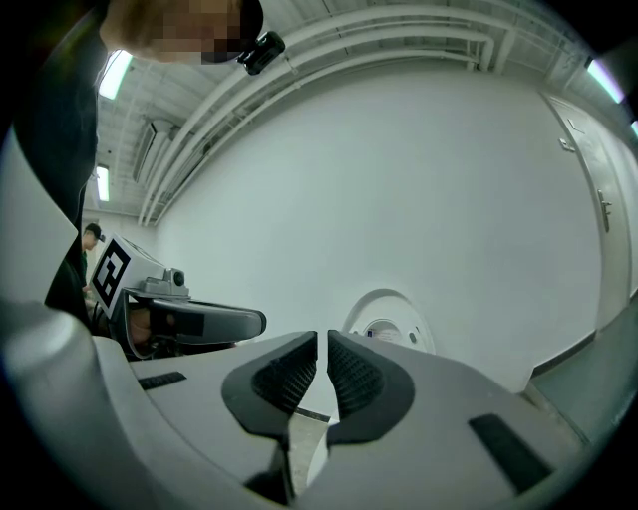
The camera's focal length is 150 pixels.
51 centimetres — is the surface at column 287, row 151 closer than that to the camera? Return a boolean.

false

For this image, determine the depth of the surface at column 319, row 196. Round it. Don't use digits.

eighty-five centimetres

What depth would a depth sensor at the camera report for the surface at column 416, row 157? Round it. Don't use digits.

sixty-two centimetres

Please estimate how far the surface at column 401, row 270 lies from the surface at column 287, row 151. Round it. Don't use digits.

one hundred ten centimetres

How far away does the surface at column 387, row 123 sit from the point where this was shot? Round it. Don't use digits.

sixty-eight centimetres

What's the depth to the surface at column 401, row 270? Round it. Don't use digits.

sixty-four centimetres

